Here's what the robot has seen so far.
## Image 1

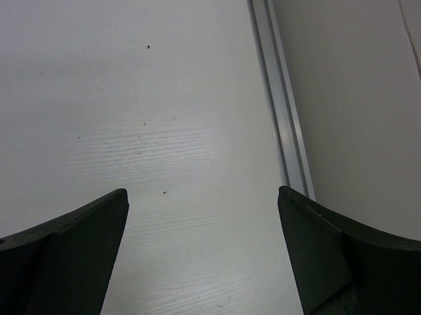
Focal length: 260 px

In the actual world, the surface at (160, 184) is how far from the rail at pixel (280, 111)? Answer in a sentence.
Taking depth into account, the surface at (160, 184) and the rail at pixel (280, 111) are 21.4 cm apart.

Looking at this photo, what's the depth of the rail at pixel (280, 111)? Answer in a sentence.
The scene depth at the rail at pixel (280, 111) is 39.7 cm.

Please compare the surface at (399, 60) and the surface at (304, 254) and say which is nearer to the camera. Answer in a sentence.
Of the surface at (304, 254) and the surface at (399, 60), the one nearer the lens is the surface at (304, 254).

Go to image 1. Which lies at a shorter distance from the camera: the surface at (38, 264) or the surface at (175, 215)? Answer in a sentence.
Between the surface at (38, 264) and the surface at (175, 215), the lens is nearest to the surface at (38, 264).

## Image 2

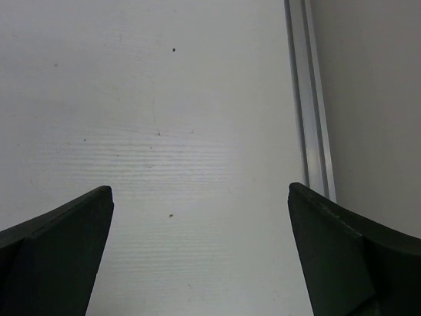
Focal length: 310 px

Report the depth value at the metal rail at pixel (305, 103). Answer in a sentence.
The range from the camera to the metal rail at pixel (305, 103) is 41.3 cm.

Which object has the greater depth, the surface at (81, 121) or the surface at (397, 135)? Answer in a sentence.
In terms of distance to the camera, between the surface at (81, 121) and the surface at (397, 135) the larger belongs to the surface at (397, 135).

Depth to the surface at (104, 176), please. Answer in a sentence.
The z-distance from the camera to the surface at (104, 176) is 29.7 cm.

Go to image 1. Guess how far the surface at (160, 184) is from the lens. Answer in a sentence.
The distance from the camera to the surface at (160, 184) is 30.8 cm.

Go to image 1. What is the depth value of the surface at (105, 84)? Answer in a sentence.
The surface at (105, 84) has a depth from the camera of 30.9 cm.

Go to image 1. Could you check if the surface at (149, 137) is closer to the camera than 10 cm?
No.

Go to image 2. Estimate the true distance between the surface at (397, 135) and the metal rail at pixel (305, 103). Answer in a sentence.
As the crow flies, the surface at (397, 135) to the metal rail at pixel (305, 103) is 11.8 cm.

